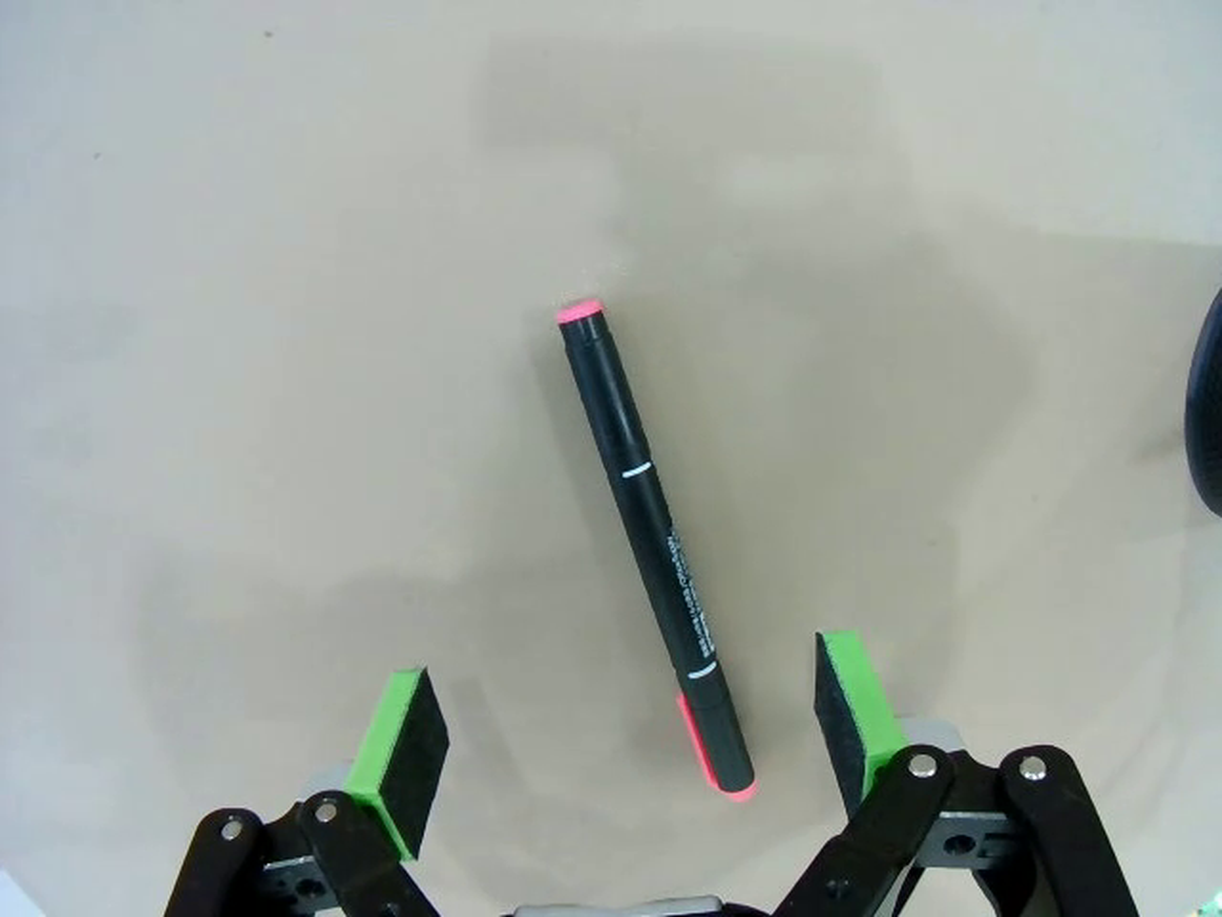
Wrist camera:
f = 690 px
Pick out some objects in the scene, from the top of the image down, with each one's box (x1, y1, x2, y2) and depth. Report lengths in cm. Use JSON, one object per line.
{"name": "black rounded object", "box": [1186, 292, 1222, 516], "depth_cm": 13.0}
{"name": "black marker pen", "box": [558, 300, 756, 800], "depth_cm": 13.8}

